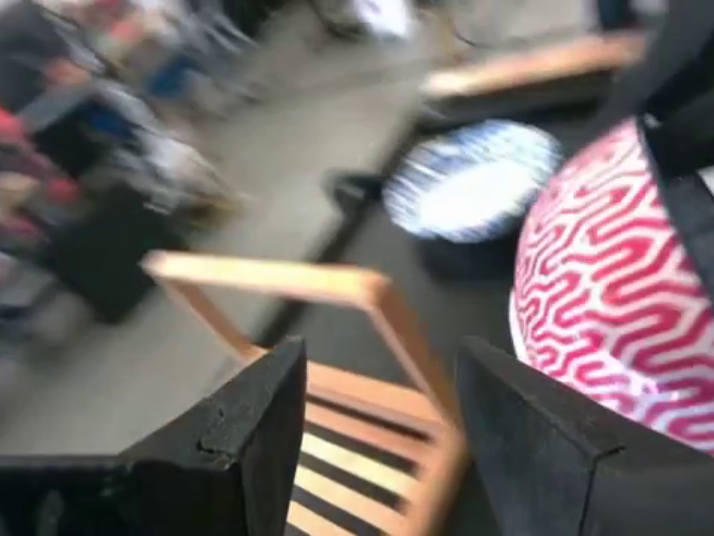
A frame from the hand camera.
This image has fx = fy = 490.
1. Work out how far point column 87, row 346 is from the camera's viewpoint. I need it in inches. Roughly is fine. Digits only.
104
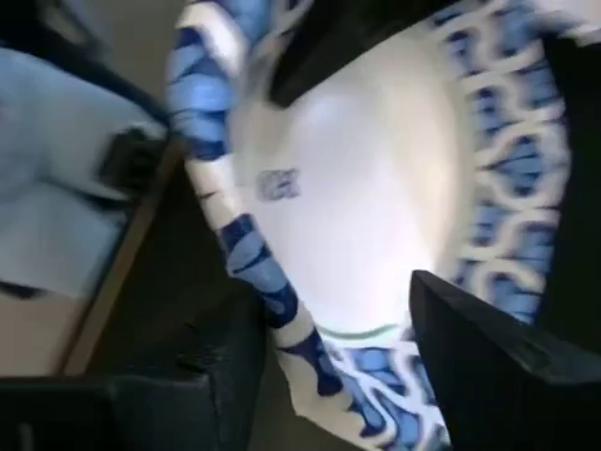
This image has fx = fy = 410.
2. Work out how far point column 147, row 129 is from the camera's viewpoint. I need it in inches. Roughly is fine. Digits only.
15
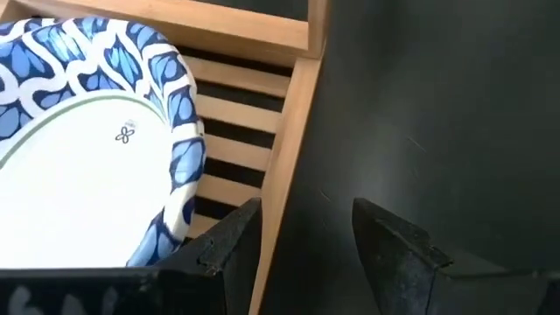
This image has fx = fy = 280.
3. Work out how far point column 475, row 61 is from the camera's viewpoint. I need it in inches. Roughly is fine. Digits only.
8
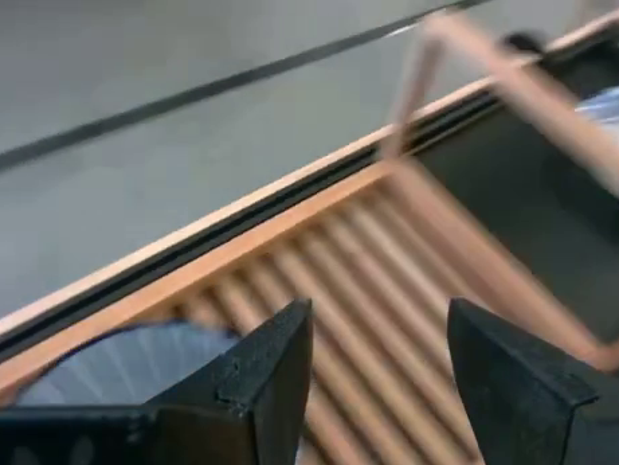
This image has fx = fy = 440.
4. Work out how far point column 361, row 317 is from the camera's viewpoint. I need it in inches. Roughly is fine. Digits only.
13
